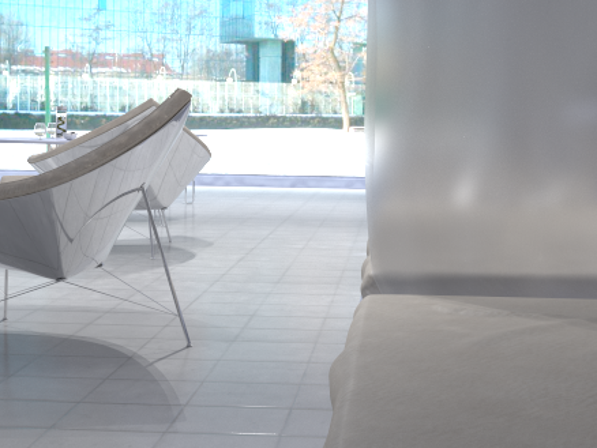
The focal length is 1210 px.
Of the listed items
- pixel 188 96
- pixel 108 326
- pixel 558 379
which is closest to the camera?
pixel 558 379

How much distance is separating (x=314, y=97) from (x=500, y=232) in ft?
37.0

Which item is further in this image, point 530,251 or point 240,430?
point 240,430

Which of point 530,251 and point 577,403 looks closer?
point 577,403

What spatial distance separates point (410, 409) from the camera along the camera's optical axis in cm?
116

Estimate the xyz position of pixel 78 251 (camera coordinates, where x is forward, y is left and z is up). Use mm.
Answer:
(3417, 618, -76)

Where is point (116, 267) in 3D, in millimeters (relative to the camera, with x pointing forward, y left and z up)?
(5394, 807, -193)

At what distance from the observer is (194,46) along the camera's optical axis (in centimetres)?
1330

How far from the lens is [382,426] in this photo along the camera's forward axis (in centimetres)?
110

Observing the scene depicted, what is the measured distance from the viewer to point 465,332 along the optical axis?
1.56 meters

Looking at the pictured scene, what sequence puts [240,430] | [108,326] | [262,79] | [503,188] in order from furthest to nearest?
[262,79], [108,326], [240,430], [503,188]

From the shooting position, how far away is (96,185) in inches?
130

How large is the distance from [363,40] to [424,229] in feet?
37.1

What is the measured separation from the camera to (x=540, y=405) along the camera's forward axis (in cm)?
118

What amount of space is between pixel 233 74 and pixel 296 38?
31.2 inches

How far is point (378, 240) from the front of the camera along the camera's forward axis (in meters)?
2.04

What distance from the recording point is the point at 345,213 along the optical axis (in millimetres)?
8665

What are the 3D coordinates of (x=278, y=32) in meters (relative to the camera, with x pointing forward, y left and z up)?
(13.21, 0.21, 2.11)

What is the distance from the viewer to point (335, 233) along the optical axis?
280 inches

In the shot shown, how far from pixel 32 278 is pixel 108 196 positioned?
175 cm

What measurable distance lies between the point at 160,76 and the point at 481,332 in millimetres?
12070

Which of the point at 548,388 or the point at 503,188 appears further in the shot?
the point at 503,188

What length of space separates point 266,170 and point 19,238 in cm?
1010
